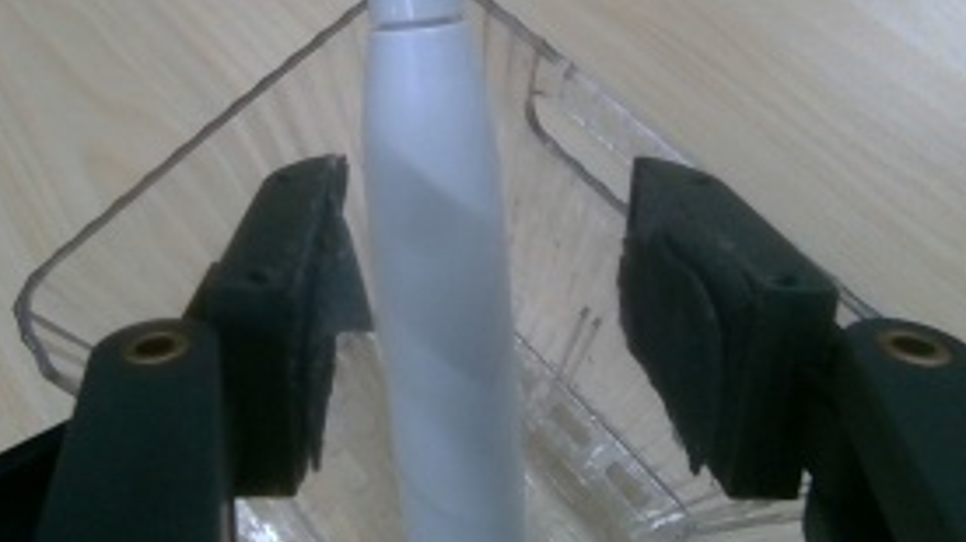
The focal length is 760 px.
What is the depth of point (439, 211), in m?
0.089
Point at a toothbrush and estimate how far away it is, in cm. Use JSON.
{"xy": [435, 194], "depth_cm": 8.9}
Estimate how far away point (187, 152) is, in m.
0.251
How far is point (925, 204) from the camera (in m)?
0.231
